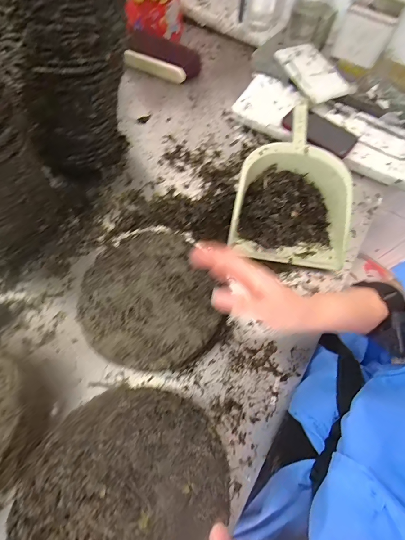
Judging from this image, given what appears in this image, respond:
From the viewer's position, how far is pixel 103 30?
436 millimetres

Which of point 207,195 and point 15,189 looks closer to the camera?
point 15,189

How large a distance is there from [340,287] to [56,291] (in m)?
0.539

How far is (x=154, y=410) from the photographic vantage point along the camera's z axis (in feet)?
1.141

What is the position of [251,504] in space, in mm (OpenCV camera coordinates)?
(70, 335, 406)

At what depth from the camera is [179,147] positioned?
0.687m

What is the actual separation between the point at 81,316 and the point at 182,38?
0.919 metres

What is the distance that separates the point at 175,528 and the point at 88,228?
19.72 inches

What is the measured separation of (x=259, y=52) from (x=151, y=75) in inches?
12.07

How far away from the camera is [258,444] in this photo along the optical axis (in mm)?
440

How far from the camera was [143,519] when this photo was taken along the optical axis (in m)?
0.254

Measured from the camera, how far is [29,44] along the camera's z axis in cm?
41.9

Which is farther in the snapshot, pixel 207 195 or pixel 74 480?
pixel 207 195

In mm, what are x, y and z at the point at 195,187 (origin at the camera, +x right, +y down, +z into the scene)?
(-17, -185, 636)

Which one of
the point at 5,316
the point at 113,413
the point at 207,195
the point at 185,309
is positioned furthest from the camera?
the point at 207,195

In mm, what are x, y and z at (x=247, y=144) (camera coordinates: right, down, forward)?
(112, -314, 711)

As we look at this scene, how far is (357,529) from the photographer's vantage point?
0.229 metres

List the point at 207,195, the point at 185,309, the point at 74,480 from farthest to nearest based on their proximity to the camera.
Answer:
1. the point at 207,195
2. the point at 185,309
3. the point at 74,480

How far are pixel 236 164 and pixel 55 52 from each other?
39.1cm

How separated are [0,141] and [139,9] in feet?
2.131

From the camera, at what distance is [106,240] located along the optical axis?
1.868 feet

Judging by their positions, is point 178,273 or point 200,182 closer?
point 178,273

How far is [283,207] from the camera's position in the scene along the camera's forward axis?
60.4 centimetres
